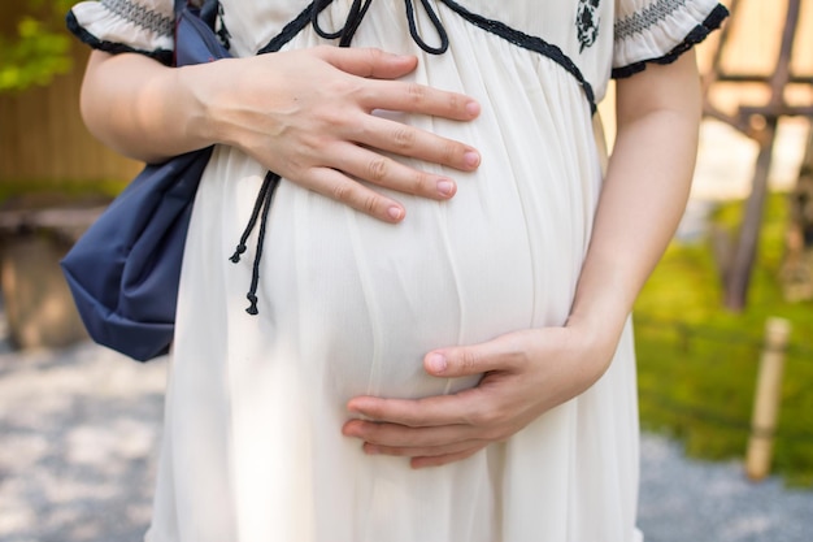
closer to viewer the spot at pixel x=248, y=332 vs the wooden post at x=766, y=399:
the spot at pixel x=248, y=332
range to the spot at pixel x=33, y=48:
3.69 m
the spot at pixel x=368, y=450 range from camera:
1.15 m
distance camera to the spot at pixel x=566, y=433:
1.20 m
